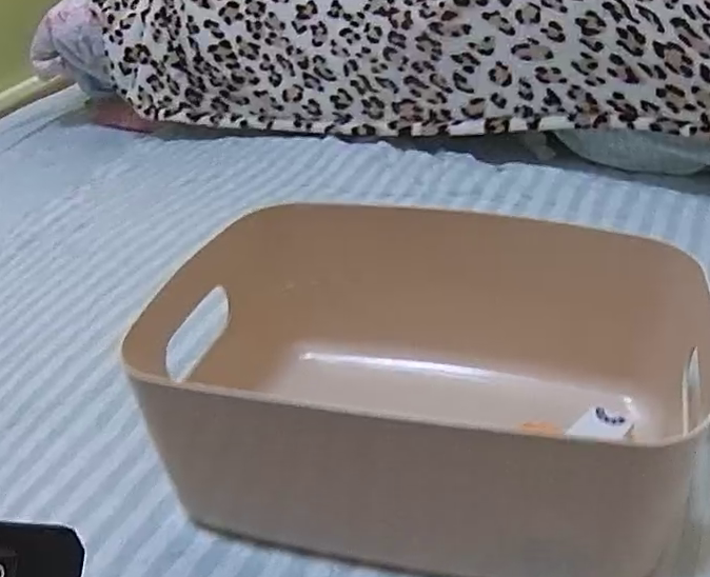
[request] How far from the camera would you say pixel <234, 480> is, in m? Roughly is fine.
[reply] About 0.38 meters.
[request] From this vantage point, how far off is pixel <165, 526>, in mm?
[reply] About 434 millimeters.
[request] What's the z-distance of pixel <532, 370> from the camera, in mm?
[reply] About 516 millimeters.
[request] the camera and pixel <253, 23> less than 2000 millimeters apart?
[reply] Yes.
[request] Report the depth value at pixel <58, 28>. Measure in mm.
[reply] About 1081 millimeters.
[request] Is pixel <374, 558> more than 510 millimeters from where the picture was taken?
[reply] No.
